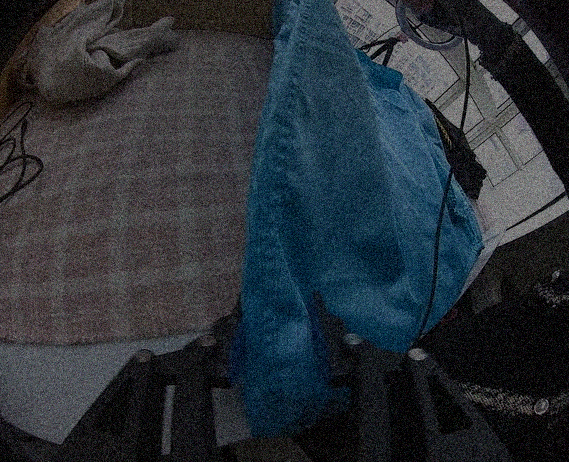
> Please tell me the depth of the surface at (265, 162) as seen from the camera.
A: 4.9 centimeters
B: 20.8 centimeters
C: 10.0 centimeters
C
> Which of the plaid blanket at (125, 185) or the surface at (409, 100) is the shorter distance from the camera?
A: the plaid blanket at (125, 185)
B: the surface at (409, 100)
A
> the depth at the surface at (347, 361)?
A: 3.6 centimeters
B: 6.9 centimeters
B
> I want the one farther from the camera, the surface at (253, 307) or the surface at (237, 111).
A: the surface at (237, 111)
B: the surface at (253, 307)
A
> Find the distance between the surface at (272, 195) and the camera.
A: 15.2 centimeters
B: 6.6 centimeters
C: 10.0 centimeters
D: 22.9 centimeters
C
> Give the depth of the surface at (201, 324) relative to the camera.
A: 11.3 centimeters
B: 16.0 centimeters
A
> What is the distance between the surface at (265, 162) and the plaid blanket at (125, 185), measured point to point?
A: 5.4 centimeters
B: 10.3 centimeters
B
